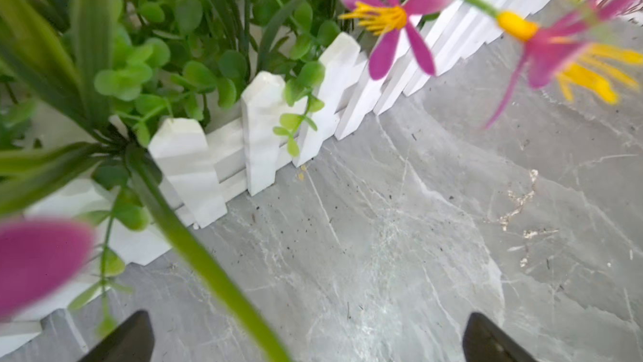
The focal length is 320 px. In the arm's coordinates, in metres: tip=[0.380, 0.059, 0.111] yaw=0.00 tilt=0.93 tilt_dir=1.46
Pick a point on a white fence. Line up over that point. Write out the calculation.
White fence: at (197, 191)
Where the gripper would land: (278, 323)
Error right in the picture ≈ -0.044 m
Error up in the picture ≈ 0.053 m
Picture right, in the arm's axes = (cos(yaw), sin(yaw)) = (cos(0.00), sin(0.00)) = (1.000, 0.000)
Picture up, in the arm's axes = (-sin(yaw), cos(yaw)) = (0.000, 1.000)
Move = error right * picture right + error up * picture up = -0.044 * (1.000, 0.000) + 0.053 * (0.000, 1.000) = (-0.044, 0.053) m
Target = tip + move = (0.380, 0.059) + (-0.044, 0.053) = (0.336, 0.112) m
Length of the move = sqrt((-0.044)^2 + 0.053^2) = 0.069 m
Already lined up (within 0.02 m)? 0.069 >= 0.02, so no
